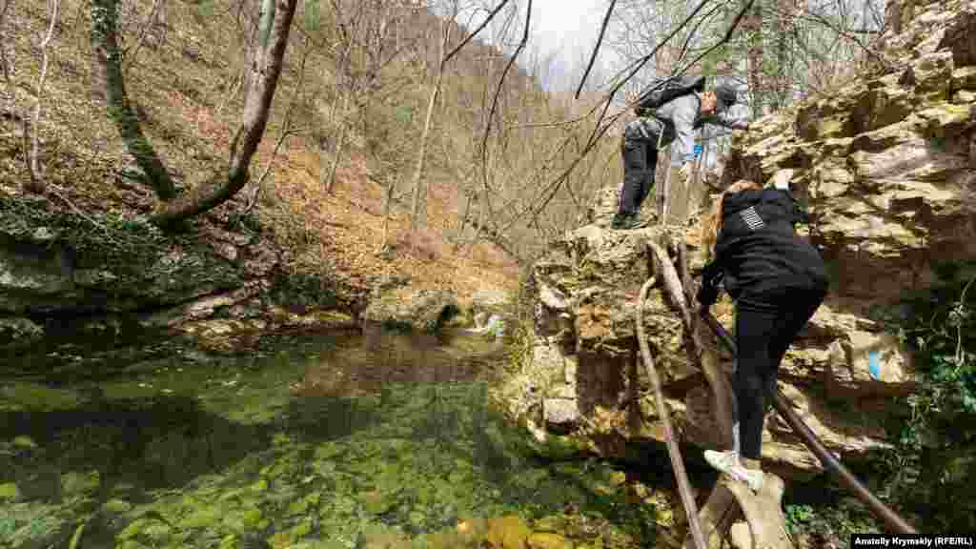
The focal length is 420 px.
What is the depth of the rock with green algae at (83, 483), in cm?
354.1
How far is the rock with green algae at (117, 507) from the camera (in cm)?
334.0
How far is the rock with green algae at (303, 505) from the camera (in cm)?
371.7
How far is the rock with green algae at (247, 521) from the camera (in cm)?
343.4
